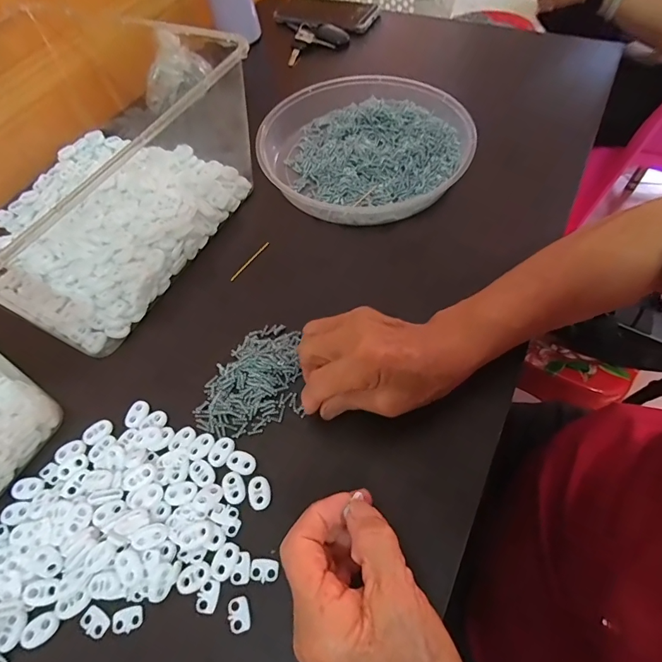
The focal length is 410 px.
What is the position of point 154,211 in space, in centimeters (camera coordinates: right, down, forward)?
(-17.5, -11.8, 40.3)

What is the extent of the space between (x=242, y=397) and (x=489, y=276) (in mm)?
274

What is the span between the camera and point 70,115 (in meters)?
0.52

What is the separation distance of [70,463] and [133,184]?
28.5 cm

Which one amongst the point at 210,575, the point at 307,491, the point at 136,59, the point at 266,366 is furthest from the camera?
the point at 136,59

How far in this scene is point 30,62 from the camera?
46.3 cm

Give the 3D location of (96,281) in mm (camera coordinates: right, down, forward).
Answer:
(-216, -46, 375)

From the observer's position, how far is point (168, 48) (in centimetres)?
51.9

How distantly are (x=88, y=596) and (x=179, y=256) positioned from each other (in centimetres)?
27.8

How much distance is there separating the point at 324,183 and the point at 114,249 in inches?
8.99

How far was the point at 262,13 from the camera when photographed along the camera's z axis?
0.69m

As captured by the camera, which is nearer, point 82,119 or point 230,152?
point 230,152

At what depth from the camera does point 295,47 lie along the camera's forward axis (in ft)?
2.05

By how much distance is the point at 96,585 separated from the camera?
0.867ft

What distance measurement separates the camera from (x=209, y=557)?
273 millimetres

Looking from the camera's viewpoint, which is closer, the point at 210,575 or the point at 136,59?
the point at 210,575

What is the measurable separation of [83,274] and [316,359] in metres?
0.25

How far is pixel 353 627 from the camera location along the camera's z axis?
17.9 centimetres

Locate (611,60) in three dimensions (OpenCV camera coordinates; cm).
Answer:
(39.4, -38.0, 57.1)

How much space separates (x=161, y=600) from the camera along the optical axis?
26.0 centimetres

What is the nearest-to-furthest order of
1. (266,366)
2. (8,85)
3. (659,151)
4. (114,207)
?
(266,366), (114,207), (8,85), (659,151)

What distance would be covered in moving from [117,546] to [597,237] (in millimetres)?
397

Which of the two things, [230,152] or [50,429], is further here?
[230,152]
